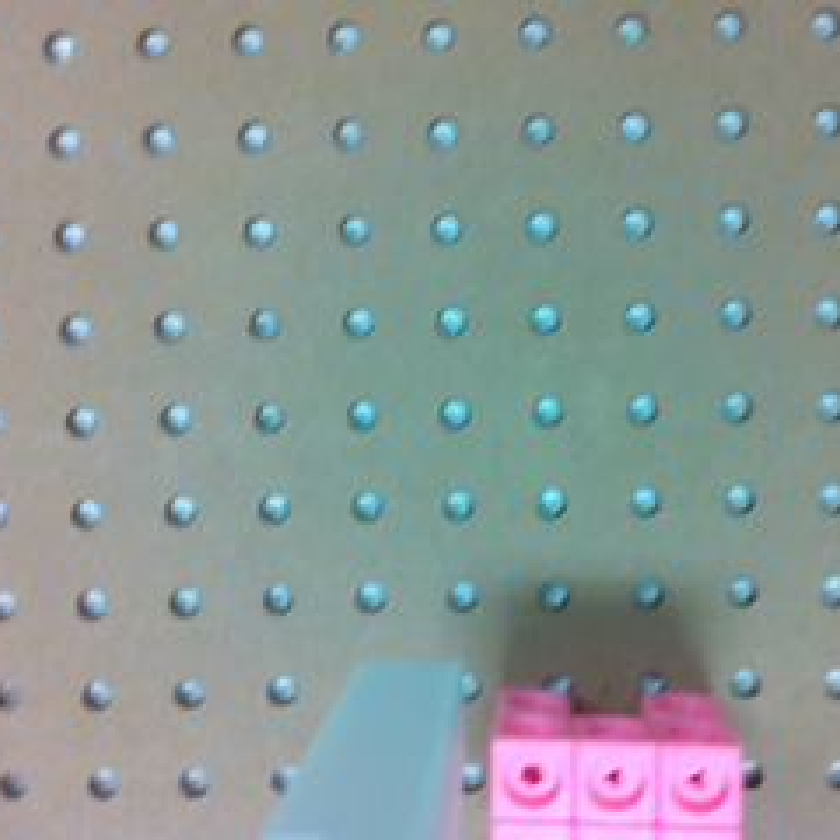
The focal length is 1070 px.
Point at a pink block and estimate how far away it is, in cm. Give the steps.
Pixel: (617, 757)
Edges: (579, 770), (656, 770)
Size in pixels = 656 - 579 = 77 px
True size: about 1.8 cm
Distance from the camera = focal length * true size / size in pixels = 1070 * 1.8 / 77 = 25.0 cm
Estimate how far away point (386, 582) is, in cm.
29.3
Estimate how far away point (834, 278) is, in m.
0.285
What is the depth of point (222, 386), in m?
0.291
